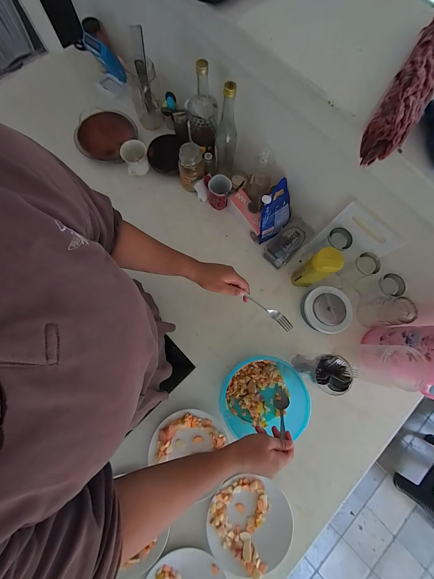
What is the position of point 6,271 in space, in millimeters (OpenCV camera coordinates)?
(-165, -14, 177)

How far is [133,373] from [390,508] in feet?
5.726

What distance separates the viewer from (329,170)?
0.527 meters

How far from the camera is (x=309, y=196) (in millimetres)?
615

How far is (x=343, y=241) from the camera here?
1.846 ft

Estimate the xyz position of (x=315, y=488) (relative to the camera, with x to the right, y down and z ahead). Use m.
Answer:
(0.251, 0.506, 0.575)

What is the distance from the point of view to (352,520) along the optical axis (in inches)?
47.10

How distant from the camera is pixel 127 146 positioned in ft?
2.227

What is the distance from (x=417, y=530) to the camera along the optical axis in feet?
3.895

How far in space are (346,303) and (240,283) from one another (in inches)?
13.92

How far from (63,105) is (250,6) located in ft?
5.517

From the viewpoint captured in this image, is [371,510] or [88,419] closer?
[88,419]

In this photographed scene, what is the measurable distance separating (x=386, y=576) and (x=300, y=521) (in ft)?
4.008

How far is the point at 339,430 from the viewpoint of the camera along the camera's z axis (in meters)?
0.619

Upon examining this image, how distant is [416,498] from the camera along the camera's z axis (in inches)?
44.44

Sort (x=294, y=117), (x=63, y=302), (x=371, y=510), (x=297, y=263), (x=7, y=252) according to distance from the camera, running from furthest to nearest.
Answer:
(x=371, y=510), (x=297, y=263), (x=294, y=117), (x=63, y=302), (x=7, y=252)

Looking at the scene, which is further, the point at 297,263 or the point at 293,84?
the point at 297,263

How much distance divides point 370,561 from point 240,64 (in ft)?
6.865

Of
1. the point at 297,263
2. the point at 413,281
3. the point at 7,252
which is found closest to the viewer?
the point at 7,252

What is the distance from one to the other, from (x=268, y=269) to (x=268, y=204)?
0.645ft

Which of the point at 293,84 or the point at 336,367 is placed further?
the point at 336,367

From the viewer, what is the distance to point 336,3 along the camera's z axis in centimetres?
43.7

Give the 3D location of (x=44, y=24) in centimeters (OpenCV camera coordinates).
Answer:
(-96.6, -148.6, 127.0)
